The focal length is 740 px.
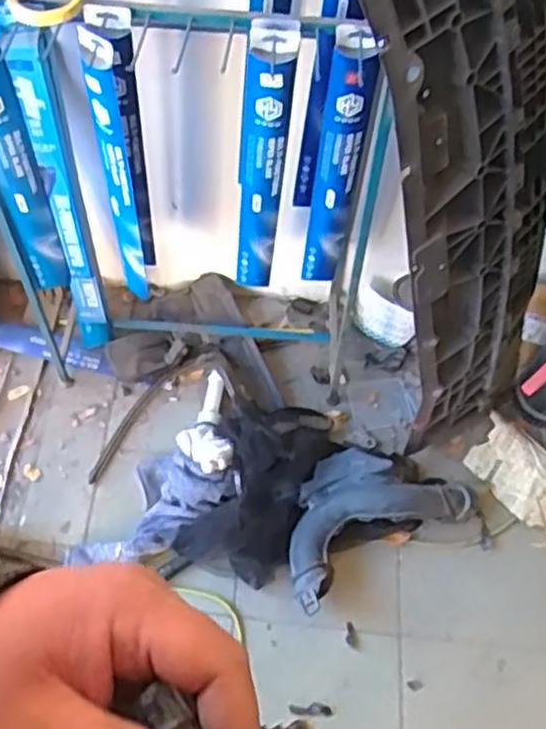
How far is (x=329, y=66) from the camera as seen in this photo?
1.004 meters

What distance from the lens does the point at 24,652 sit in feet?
0.852

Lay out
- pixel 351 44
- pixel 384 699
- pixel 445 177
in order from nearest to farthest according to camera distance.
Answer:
pixel 351 44
pixel 445 177
pixel 384 699

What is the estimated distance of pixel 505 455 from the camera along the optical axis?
1577 millimetres

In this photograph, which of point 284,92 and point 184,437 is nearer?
point 284,92

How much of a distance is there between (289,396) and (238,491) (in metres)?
0.298

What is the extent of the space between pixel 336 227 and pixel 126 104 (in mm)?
415

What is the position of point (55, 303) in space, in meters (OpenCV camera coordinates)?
(-0.489, -0.138, 1.636)

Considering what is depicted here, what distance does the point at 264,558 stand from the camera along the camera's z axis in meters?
1.414

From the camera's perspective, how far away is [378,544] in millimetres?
1474

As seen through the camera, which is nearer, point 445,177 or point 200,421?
point 445,177

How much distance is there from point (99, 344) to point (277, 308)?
0.413 meters

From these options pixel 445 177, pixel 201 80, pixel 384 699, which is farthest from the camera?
pixel 384 699

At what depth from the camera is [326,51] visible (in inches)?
39.19

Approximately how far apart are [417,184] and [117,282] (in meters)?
0.879

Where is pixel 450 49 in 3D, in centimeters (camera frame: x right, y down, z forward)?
(22.2, -39.6, 92.1)

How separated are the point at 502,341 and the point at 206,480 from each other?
626mm

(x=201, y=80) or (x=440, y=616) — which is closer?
(x=201, y=80)

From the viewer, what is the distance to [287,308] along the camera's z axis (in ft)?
5.639

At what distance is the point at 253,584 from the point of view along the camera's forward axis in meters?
1.406

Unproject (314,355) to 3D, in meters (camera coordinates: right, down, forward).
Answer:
(0.091, -0.022, 1.670)

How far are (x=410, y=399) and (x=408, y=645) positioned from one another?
0.495m

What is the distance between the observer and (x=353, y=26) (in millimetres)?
926
